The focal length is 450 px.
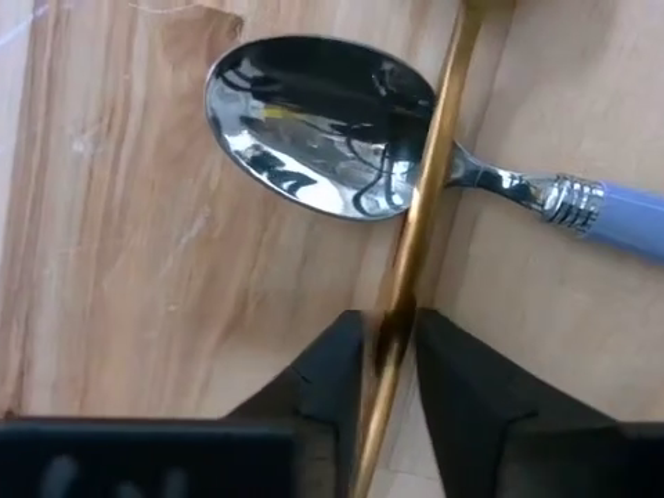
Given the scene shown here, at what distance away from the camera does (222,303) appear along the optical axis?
9.5 centimetres

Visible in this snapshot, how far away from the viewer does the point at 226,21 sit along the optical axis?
0.083m

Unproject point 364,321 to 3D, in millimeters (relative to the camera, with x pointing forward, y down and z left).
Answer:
(92, 15, -7)

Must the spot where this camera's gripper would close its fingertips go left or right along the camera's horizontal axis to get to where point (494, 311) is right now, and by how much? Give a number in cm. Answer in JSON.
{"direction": "right", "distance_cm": 1.8}

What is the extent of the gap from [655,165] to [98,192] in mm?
110

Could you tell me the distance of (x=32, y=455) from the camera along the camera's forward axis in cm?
3.5

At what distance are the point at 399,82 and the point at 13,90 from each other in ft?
0.241

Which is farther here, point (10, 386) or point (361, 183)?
point (10, 386)

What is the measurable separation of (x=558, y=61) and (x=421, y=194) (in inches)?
1.41

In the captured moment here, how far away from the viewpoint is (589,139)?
0.274 ft

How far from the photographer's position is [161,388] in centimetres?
10.0

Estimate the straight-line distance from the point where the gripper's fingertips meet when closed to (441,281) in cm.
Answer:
2.5

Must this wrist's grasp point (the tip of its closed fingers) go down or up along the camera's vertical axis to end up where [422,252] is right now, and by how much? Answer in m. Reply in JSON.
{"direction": "up", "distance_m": 0.019}

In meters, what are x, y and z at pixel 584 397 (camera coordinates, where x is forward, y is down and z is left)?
(0.095, 0.033, -0.055)

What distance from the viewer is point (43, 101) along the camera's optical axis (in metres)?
0.088

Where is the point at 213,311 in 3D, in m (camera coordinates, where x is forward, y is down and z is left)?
(0.095, 0.013, 0.025)

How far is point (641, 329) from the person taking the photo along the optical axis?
0.091 m

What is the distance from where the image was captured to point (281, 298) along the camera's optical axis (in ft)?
0.304

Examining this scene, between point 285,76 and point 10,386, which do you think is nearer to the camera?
point 285,76

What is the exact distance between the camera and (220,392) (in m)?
0.099

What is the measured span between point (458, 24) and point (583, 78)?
2.6 cm

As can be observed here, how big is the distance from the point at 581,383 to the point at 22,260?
0.122 meters

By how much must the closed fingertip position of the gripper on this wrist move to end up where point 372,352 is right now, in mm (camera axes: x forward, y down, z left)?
(-15, 2, 7)

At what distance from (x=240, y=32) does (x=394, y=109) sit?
0.105 ft
